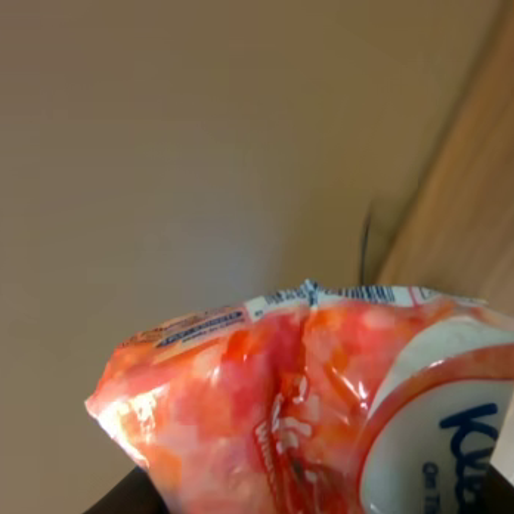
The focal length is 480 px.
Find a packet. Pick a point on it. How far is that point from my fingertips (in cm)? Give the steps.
Where the fingertips would meet: at (318, 440), depth: about 9.5 cm
Packet: at (302, 405), depth: about 6.9 cm
Ahead = object depth - fingertip depth = 6.9 - 9.5 = -2.6 cm
Right of the fingertips: about -0.2 cm
Down from the fingertips: about -1.4 cm
Distance = sqrt(ahead^2 + right^2 + down^2) = sqrt((-2.6)^2 + (-0.2)^2 + (-1.4)^2) = 3.0 cm
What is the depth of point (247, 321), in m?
0.072
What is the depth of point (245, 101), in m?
0.306
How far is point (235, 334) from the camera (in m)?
0.070
